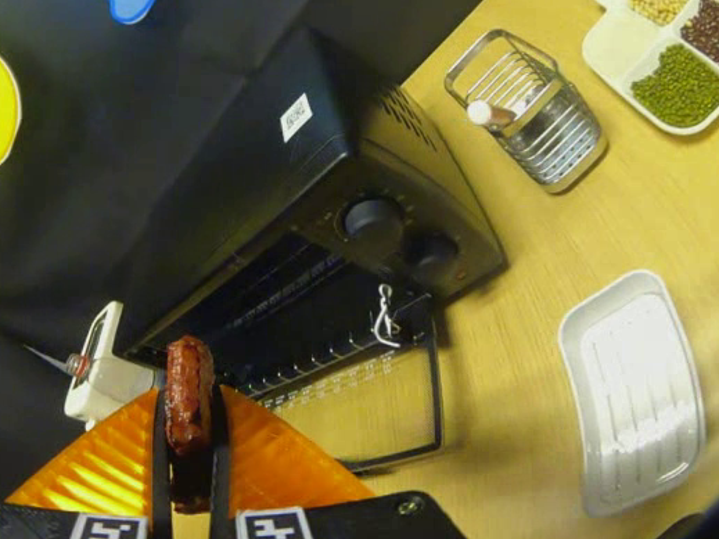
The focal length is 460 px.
### Compare the depth of the brown sausage at pixel (189,384) and the spot at pixel (498,471); which is closer to the camera?
brown sausage at pixel (189,384)

### the camera and the lowered door at pixel (387,391) more than 200 mm apart?
Yep.

### Order the oven at pixel (359,197) and the spot at pixel (518,223) by distance to the camera: which is closest?
oven at pixel (359,197)

### depth of the spot at pixel (366,456)
Measure in mm. No need to be exact. Digits only.
352

### How far from the camera would you say the spot at pixel (126,507) is? Measure in mm. No need to be exact. Digits only.
71

### The spot at pixel (552,237) or the spot at pixel (366,2): which one is farther away from the camera?
spot at pixel (366,2)

